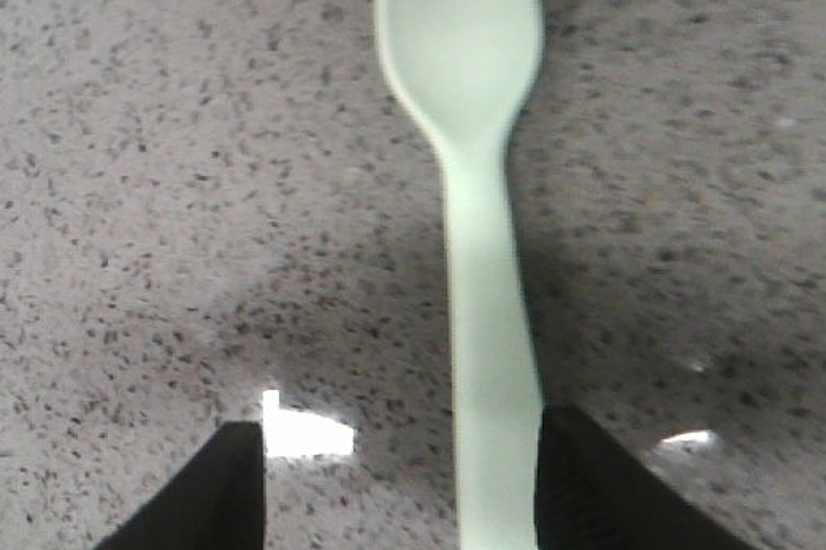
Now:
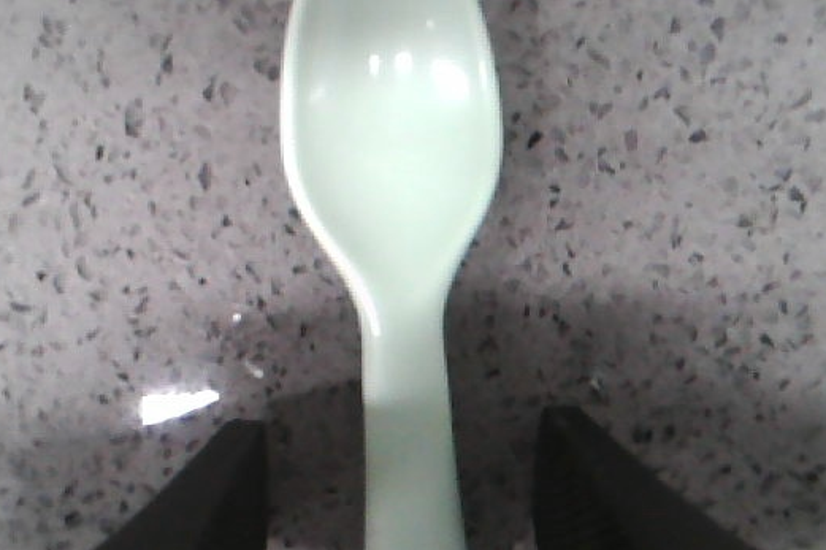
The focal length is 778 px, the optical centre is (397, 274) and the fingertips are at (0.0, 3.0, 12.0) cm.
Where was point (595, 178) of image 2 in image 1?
[618, 56]
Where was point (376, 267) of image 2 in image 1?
[451, 130]
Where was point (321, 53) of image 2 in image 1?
out of view
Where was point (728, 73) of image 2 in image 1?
out of view
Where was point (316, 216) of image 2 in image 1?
[402, 85]
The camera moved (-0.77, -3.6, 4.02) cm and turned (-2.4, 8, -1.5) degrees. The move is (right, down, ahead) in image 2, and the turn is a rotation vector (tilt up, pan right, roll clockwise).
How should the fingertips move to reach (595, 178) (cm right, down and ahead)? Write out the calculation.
In image 1: (618, 56)
Lens distortion: small
Corrected for the turn = (618, 56) rotated by (2.4, -8, 1.5) degrees = (512, 32)
Parallax in y = 32 - 178 = -146 px
Pixels from centre = 32 - 274 = -242 px
Depth = (focal length * move down - pixels from centre * move ahead) / parallax = (778 * (-3.6) - (-242) * 4.02) / (-146) = (-2800.8 - (-972.84)) / (-146) = -1827.96 / (-146) = 12.5 cm
Right of the camera = (x - centre x) * depth / focal length = (595 - 397) * 12.5 / 778 = 3.2 cm
Down from the camera = (y - centre y) * depth / focal length = (178 - 274) * 12.5 / 778 = -1.5 cm
From the fingertips = (right, down, depth) - fingertips = (3.2, -1.5, 12.5) - (0.0, 3.0, 12.0) = (3.2, -4.5, 0.5) cm
Is that point where the fingertips would close? no
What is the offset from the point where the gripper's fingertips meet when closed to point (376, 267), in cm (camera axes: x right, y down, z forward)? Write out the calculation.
In image 1: (451, 130)
Lens distortion: small
Corrected for the turn = (451, 130) rotated by (2.4, -8, 1.5) degrees = (346, 96)
Parallax in y = 96 - 267 = -171 px
Pixels from centre = 96 - 274 = -178 px
Depth = (focal length * move down - pixels from centre * move ahead) / parallax = (778 * (-3.6) - (-178) * 4.02) / (-171) = (-2800.8 - (-715.56)) / (-171) = -2085.24 / (-171) = 12.2 cm
Right of the camera = (x - centre x) * depth / focal length = (376 - 397) * 12.2 / 778 = -0.3 cm
Down from the camera = (y - centre y) * depth / focal length = (267 - 274) * 12.2 / 778 = -0.1 cm
From the fingertips = (right, down, depth) - fingertips = (-0.3, -0.1, 12.2) - (0.0, 3.0, 12.0) = (-0.3, -3.1, 0.2) cm
Is that point where the fingertips would close? no
